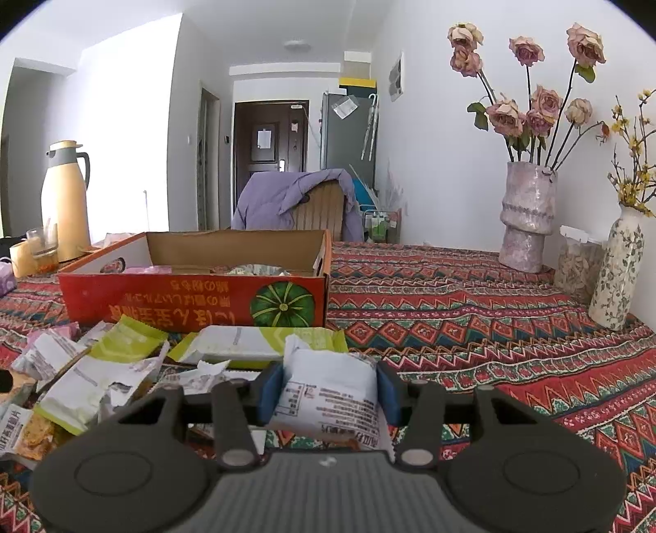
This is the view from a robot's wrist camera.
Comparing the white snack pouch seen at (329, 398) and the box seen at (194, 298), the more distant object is the box.
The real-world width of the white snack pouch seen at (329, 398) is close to 3.6 cm.
